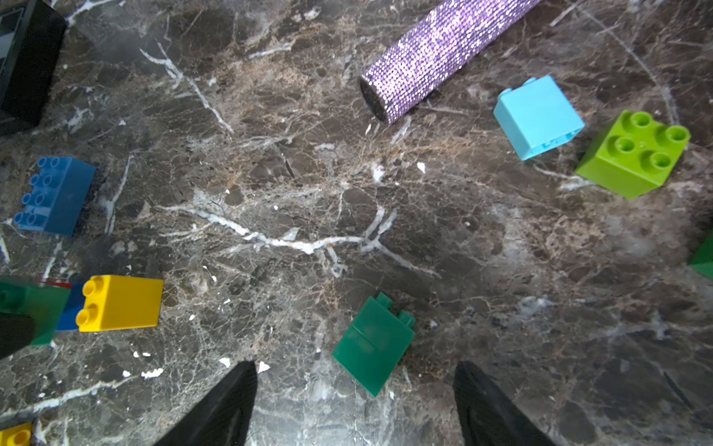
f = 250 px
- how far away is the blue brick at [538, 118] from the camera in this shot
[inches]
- Its depth is about 6.0in.
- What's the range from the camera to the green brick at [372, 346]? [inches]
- Roughly 5.5in from the viewpoint.
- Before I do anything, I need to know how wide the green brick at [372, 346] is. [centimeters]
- About 3.1cm.
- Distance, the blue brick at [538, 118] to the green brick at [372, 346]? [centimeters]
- Close to 16.1cm.
